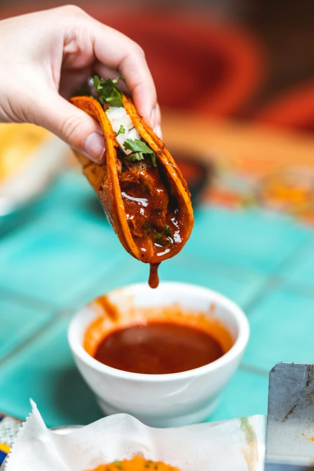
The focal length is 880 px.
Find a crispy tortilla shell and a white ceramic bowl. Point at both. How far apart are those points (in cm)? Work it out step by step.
Crispy tortilla shell: pixel (112, 178), depth ≈ 47.3 cm
White ceramic bowl: pixel (162, 388), depth ≈ 48.3 cm
Gap across the image ≈ 11.8 cm
Depth gap = 48.3 − 47.3 = 1.0 cm
Distance = √(gap across the image² + depth gap²) = √(11.8² + 1.0²) = 11.8 cm
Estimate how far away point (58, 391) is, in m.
0.55
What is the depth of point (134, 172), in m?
0.48
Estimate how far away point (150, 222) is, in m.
0.49
